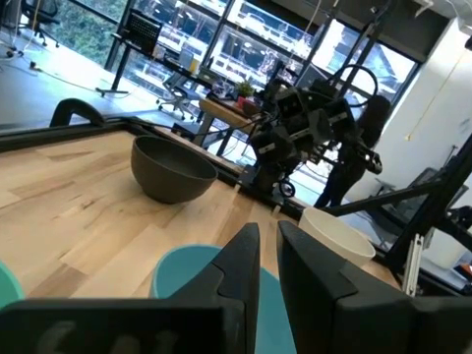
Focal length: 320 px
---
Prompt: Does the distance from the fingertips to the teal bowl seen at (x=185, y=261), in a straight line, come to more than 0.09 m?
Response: Yes

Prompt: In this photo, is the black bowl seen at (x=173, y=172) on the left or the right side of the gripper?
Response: left

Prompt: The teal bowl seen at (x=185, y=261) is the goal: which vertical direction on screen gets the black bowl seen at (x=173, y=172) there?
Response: down

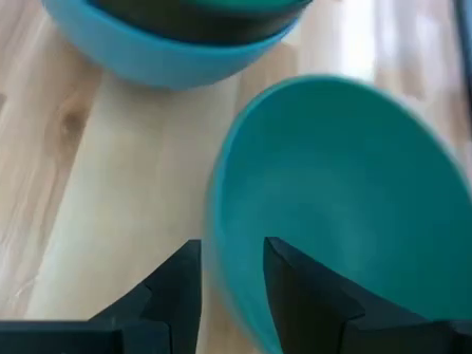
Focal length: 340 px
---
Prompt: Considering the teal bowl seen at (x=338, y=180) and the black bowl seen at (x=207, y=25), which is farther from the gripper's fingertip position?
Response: teal bowl

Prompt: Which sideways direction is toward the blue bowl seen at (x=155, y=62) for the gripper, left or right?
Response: left

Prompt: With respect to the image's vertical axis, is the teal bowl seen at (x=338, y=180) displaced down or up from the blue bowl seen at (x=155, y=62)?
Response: down

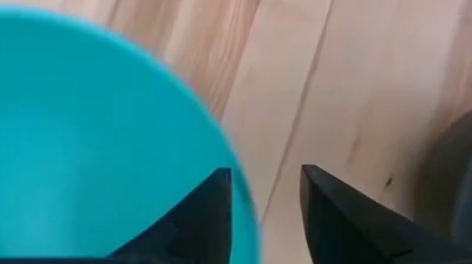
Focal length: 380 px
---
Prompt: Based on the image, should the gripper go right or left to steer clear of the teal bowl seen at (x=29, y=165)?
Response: right

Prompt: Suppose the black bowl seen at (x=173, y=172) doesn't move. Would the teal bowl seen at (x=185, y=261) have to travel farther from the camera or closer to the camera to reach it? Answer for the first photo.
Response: farther

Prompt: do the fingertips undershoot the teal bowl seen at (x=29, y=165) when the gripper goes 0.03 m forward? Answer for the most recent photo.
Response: Yes

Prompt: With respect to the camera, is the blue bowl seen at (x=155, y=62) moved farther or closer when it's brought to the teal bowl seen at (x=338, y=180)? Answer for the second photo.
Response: farther

